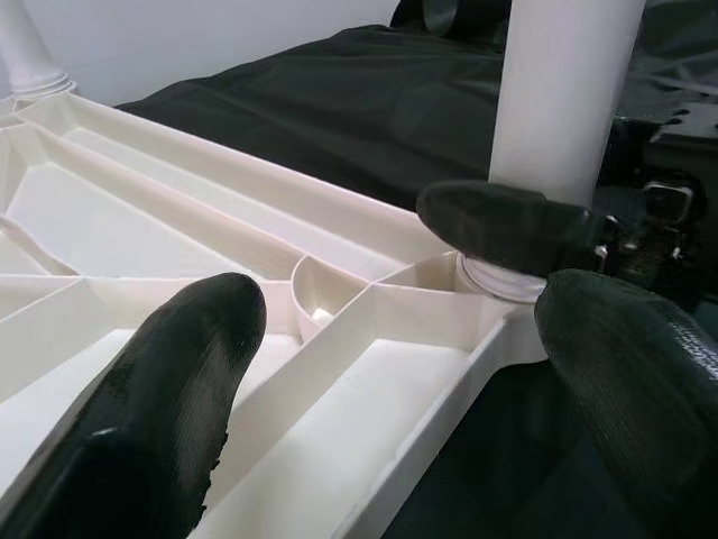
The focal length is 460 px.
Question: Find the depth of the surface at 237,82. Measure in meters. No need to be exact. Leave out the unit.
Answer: 0.49

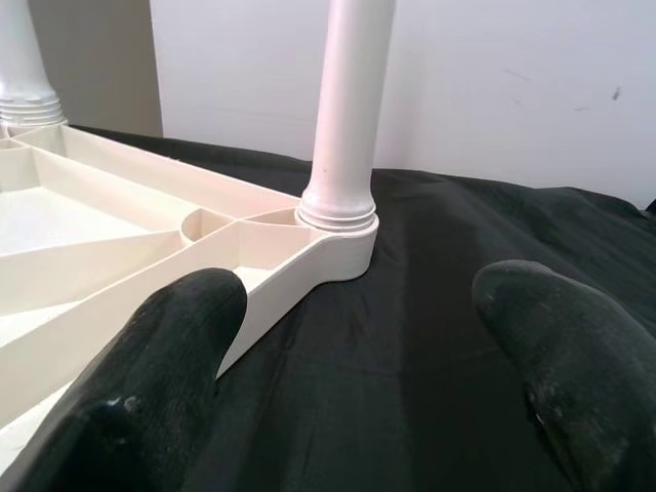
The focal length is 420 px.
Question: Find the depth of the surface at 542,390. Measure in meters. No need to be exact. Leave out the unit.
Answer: 0.07

